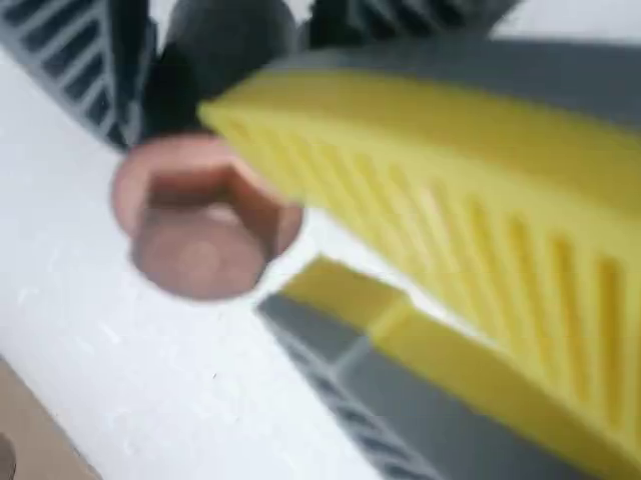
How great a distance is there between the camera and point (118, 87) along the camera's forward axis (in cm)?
8.1

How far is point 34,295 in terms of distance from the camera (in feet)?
0.921

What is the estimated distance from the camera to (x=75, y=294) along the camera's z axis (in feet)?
0.919

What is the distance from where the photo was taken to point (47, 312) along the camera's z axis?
0.279m

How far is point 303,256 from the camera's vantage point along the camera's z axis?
312mm

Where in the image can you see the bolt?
(201, 235)

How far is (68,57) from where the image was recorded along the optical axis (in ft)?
0.244

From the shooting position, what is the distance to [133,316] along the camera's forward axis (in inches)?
10.87

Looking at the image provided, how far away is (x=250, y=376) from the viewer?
0.265 metres
